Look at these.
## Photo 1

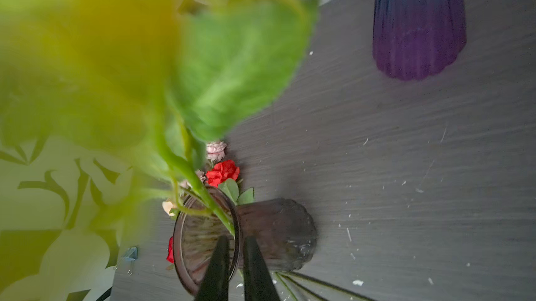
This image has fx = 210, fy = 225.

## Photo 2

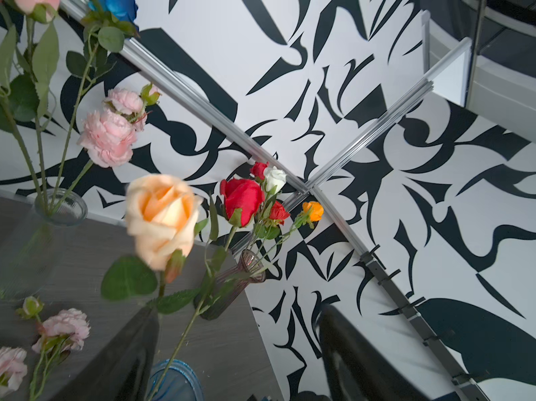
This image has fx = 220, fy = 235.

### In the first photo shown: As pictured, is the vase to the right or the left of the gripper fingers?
right

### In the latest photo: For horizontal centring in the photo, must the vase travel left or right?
right

